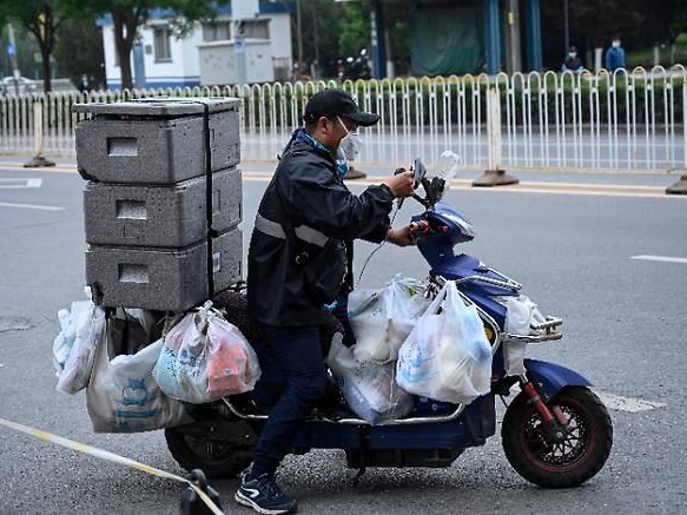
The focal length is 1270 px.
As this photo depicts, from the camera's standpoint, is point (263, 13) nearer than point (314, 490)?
No

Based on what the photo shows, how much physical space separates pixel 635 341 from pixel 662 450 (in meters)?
2.15

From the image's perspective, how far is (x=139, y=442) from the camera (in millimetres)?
6254

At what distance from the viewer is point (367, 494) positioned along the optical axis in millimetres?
5355

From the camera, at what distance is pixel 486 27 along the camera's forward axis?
4237 cm

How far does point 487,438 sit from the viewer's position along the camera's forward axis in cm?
565

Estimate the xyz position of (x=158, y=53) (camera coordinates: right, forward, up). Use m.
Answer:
(-8.65, 59.29, 9.53)

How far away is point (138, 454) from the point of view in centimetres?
607

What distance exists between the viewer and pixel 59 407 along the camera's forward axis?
704 cm

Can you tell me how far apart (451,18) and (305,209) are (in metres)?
41.5

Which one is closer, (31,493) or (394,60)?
(31,493)

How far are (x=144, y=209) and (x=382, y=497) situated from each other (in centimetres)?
156

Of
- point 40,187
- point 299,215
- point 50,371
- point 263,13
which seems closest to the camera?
point 299,215

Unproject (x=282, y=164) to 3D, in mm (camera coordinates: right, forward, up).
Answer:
(-242, 5004, 368)

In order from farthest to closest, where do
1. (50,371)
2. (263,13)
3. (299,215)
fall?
(263,13)
(50,371)
(299,215)

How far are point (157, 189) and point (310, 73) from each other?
54.3 metres

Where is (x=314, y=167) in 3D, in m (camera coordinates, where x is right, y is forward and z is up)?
(-0.11, 4.91, 0.35)

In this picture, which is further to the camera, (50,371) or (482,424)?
(50,371)

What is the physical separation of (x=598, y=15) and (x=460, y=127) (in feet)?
90.1

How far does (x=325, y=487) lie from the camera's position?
546 centimetres

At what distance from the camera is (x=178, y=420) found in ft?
17.4

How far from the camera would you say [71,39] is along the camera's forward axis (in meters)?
59.1

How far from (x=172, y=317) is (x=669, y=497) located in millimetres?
2172
